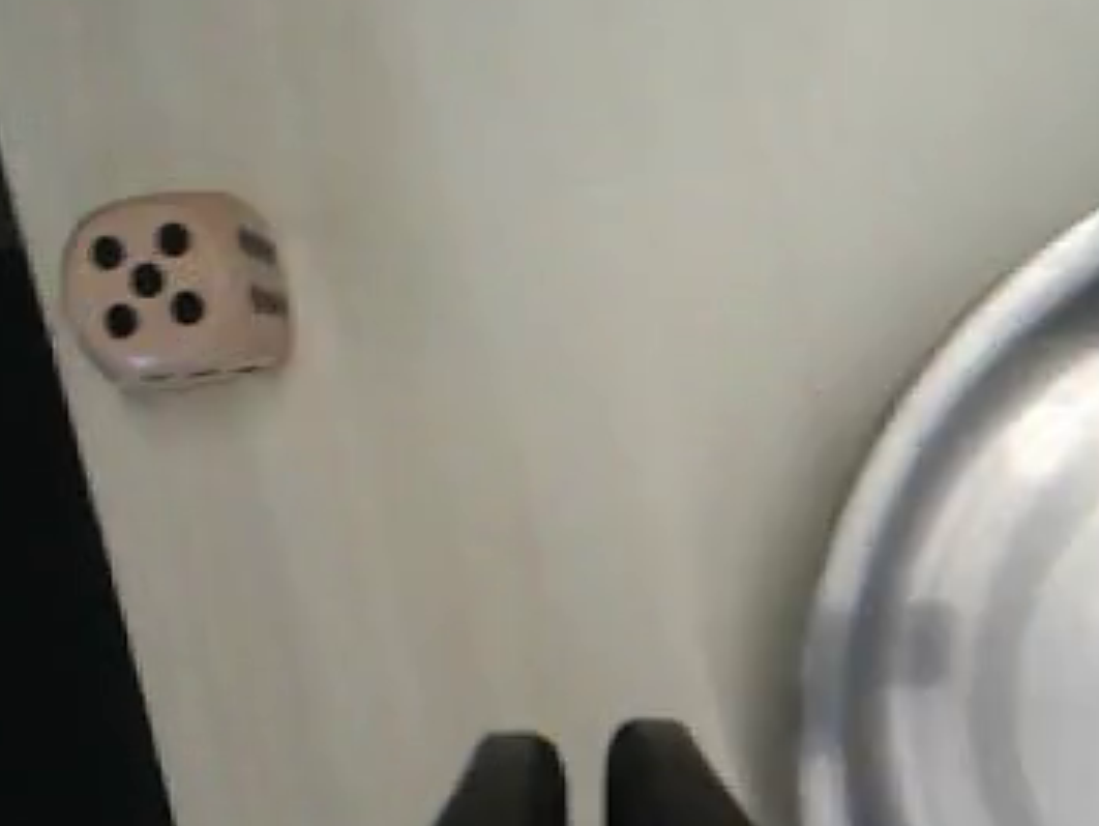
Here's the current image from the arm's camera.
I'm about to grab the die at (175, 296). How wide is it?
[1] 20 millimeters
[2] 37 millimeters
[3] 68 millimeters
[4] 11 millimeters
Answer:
2
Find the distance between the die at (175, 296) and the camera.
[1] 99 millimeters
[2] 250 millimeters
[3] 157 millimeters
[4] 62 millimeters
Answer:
2
